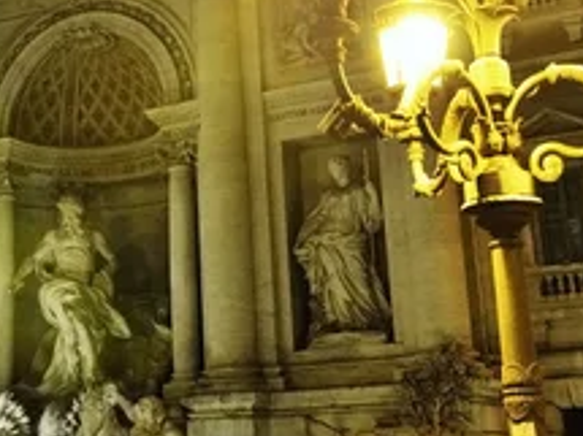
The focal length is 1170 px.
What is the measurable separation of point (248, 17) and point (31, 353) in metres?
7.15

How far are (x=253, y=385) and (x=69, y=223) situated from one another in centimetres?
461

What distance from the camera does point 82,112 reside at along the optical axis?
2160 cm

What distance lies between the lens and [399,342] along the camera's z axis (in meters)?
17.2

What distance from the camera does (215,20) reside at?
60.8 ft

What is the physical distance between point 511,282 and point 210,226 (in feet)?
38.6

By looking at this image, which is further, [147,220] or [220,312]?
[147,220]

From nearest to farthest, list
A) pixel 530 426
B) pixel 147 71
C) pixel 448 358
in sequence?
pixel 530 426 → pixel 448 358 → pixel 147 71

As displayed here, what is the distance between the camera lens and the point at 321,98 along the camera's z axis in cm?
1827

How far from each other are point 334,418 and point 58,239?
573 centimetres

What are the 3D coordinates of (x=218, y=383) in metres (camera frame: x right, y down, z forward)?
(-1.09, 2.39, 17.31)

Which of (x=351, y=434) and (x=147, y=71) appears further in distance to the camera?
(x=147, y=71)

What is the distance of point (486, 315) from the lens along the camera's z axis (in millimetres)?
17303

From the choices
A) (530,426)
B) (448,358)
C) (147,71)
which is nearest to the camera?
(530,426)

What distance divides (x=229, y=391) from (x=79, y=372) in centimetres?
320

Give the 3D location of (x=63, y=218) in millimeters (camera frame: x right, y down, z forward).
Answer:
(-3871, 6, 19693)

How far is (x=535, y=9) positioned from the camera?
57.4 ft

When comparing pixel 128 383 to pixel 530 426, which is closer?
pixel 530 426

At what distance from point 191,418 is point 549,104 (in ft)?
22.6

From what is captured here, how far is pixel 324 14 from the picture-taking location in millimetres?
18160

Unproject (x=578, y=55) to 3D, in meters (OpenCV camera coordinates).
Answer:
(4.13, -2.37, 17.23)

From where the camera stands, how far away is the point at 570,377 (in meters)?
16.6

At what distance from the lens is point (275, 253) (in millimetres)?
18211
